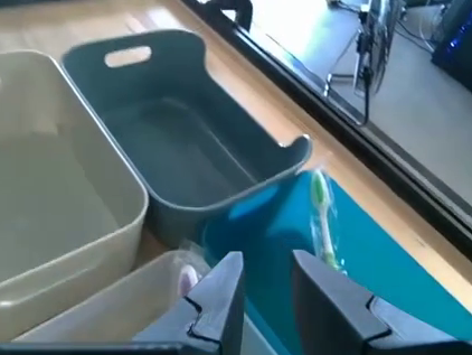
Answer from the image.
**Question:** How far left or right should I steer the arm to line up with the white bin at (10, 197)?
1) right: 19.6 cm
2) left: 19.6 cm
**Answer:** 2

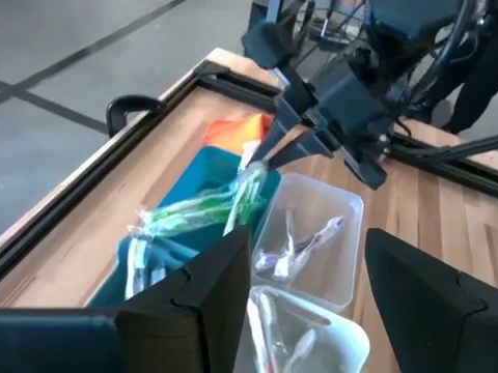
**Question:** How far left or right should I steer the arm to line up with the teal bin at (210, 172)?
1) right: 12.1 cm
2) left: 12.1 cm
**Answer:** 2

